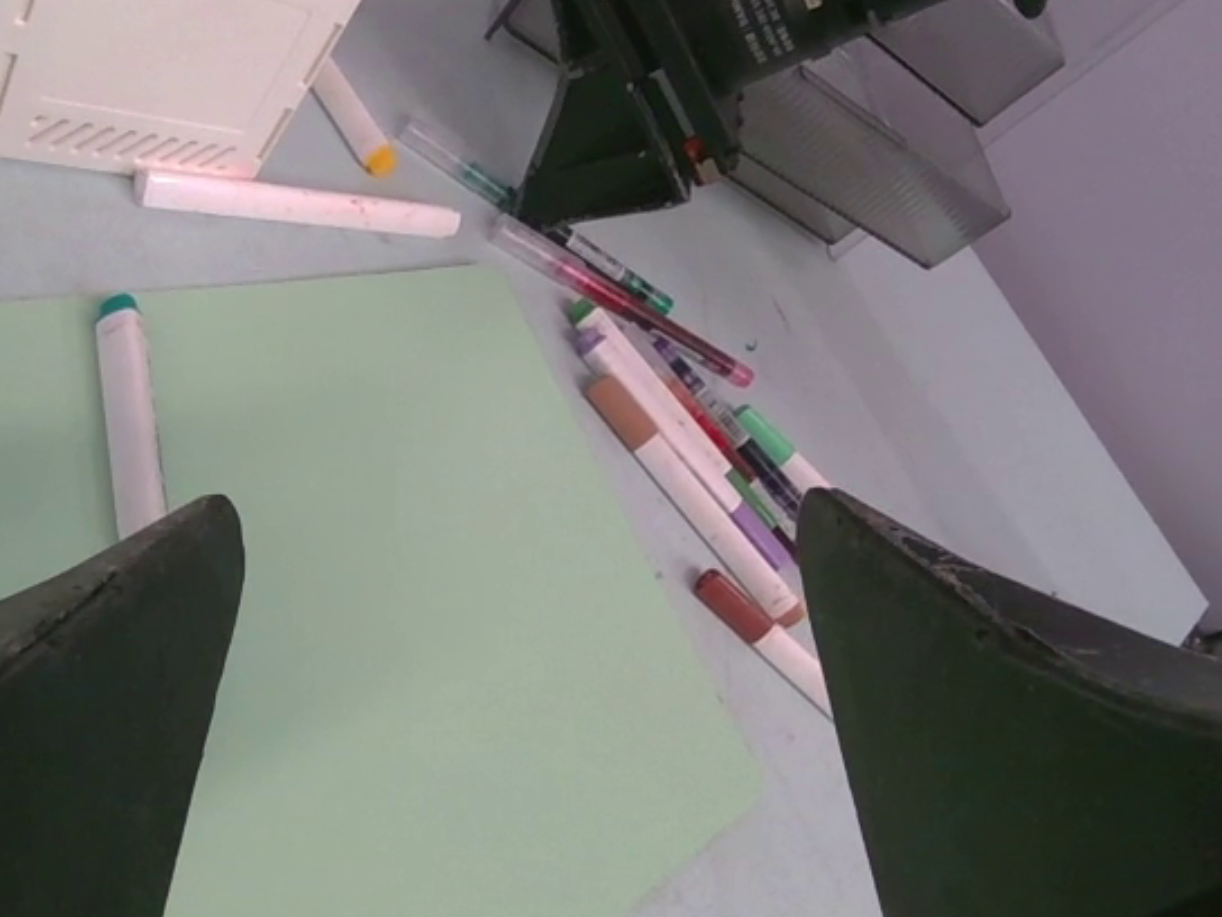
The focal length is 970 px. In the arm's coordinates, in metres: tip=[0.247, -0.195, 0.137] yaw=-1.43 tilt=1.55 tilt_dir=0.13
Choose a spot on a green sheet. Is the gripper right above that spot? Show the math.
Green sheet: pixel (477, 763)
Spot straight below the gripper: (219, 743)
Gap right in the picture ≈ 0.073 m
Gap up in the picture ≈ 0.009 m, after correcting for the viewing angle (in raw pixels, the point is below the landing spot)
Picture right, in the arm's axes = (cos(yaw), sin(yaw)) = (cos(-1.43), sin(-1.43)) = (0.140, -0.990)
Picture up, in the arm's axes = (-sin(yaw), cos(yaw)) = (0.990, 0.140)
Move = gap right × picture right + gap up × picture up = 0.073 × (0.140, -0.990) + 0.009 × (0.990, 0.140) = (0.019, -0.071) m
Target = tip + move = (0.247, -0.195) + (0.019, -0.071) = (0.266, -0.266) m
Distance to move = √(0.019² + (-0.071)²) = 0.073 m
Lined up (within 0.02 m)? 0.073 ≥ 0.02, so no
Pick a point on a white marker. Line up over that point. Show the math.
White marker: pixel (180, 192)
Spot straight below the gripper: (219, 743)
Gap right in the picture ≈ -0.049 m
Gap up in the picture ≈ 0.160 m
Picture right, in the arm's axes = (cos(yaw), sin(yaw)) = (cos(-1.43), sin(-1.43)) = (0.140, -0.990)
Picture up, in the arm's axes = (-sin(yaw), cos(yaw)) = (0.990, 0.140)
Move = gap right × picture right + gap up × picture up = -0.049 × (0.140, -0.990) + 0.160 × (0.990, 0.140) = (0.152, 0.071) m
Target = tip + move = (0.247, -0.195) + (0.152, 0.071) = (0.399, -0.124) m
Distance to move = √(0.152² + 0.071²) = 0.168 m
Already lined up (within 0.02 m)? 0.168 ≥ 0.02, so no
